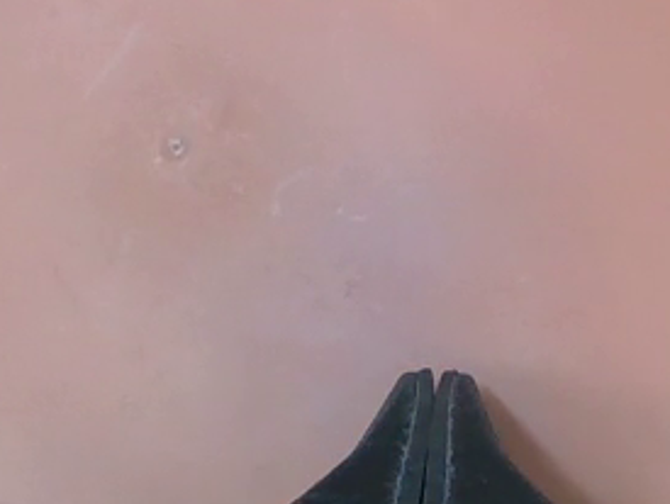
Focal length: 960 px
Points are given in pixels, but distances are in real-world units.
The direct distance between point <464, 320> and point <383, 6> works out to 6 centimetres.
The distance between the lens and point <164, 308> is 16 centimetres.
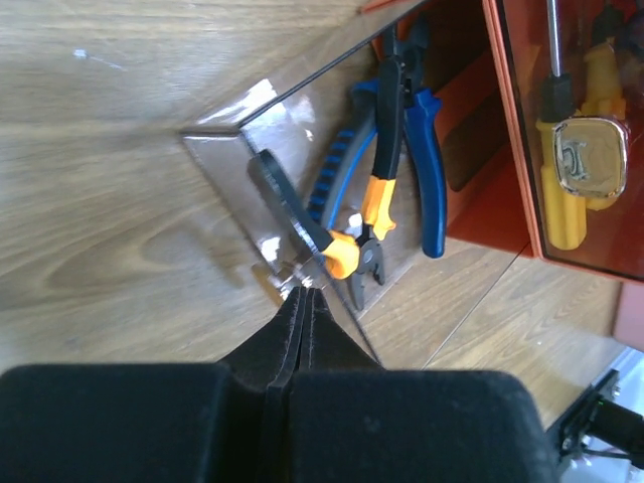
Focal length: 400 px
The direct distance between point <364, 161> and point <537, 171> works out to 9 centimetres.
The distance between the lens and point <154, 214> is 17 centimetres.
